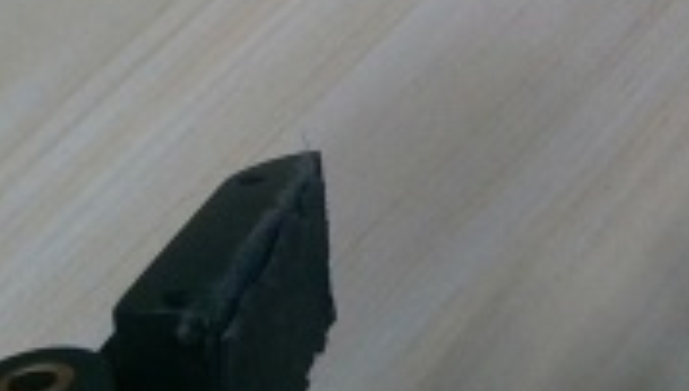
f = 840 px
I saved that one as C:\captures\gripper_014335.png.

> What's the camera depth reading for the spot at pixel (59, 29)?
Maybe 0.175 m.
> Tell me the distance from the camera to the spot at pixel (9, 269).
0.153 m from the camera.
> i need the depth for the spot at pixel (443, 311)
Roughly 0.139 m from the viewpoint.
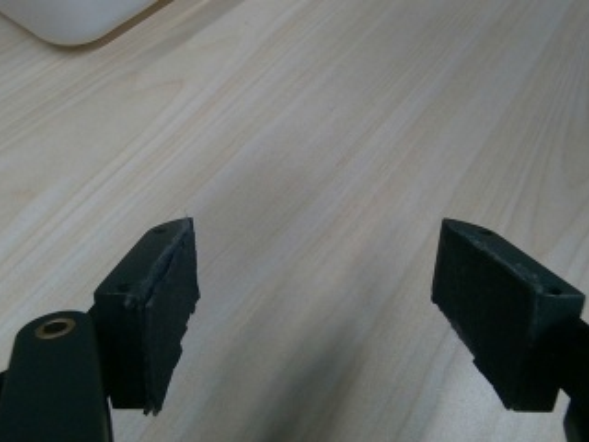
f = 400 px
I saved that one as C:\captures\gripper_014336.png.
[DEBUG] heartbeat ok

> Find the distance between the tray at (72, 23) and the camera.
0.181 m from the camera.
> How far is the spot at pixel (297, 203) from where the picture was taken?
The camera is 0.158 m from the spot at pixel (297, 203).
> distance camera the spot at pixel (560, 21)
0.224 m, roughly.
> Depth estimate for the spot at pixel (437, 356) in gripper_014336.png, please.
The depth is 0.133 m.
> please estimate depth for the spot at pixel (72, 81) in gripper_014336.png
Roughly 0.182 m from the viewpoint.
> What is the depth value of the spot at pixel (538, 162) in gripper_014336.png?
Looks like 0.175 m.
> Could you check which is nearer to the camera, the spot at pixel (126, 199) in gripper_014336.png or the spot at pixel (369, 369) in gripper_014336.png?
The spot at pixel (369, 369) in gripper_014336.png, I think.
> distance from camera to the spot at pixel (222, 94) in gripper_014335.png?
0.163 m.
